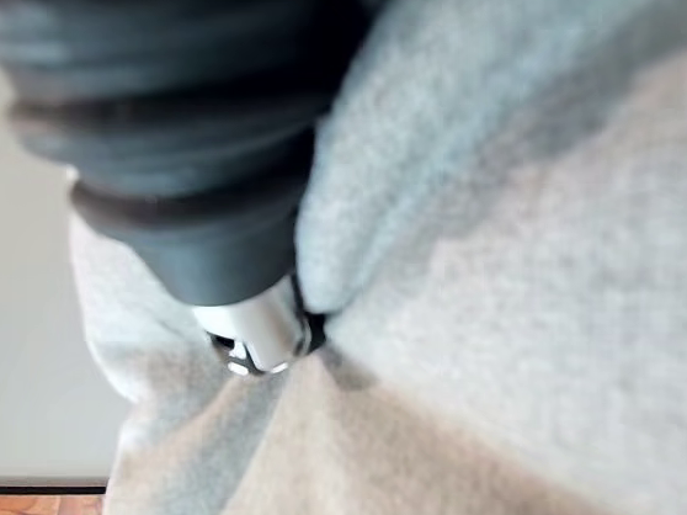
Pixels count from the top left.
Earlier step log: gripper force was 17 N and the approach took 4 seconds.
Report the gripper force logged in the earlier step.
17 N
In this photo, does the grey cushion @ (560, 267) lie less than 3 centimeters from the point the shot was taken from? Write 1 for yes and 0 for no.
0
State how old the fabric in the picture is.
The photo can't show how old the fabric is.
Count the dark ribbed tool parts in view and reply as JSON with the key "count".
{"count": 1}
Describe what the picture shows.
A dark ribbed tool with a shiny silver tip presses into folds of soft light grey fabric, with a pale surface and a bit of reddish-brown floor at the left.
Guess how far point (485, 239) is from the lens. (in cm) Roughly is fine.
approximately 6 centimeters
